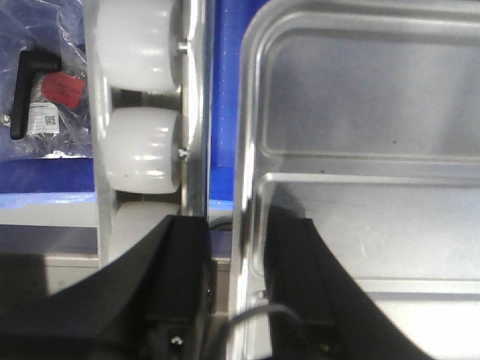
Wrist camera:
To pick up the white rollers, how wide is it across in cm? 2.6
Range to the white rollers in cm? 12.3
